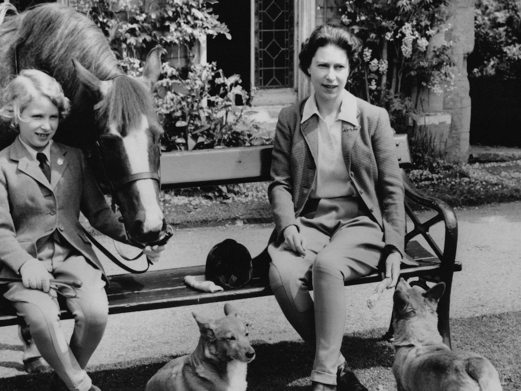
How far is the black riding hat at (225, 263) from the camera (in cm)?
400.4
